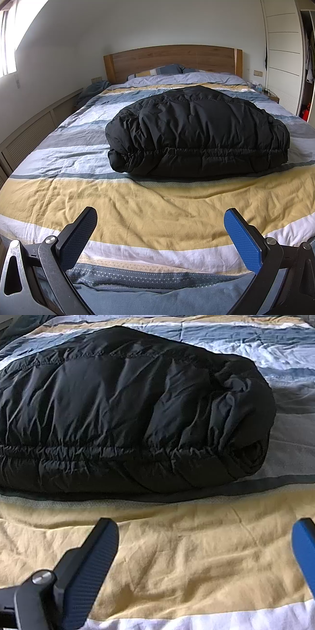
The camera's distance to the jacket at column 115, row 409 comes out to 34.8 cm.
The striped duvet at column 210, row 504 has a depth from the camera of 37.4 cm.
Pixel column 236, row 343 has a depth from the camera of 92.9 cm.
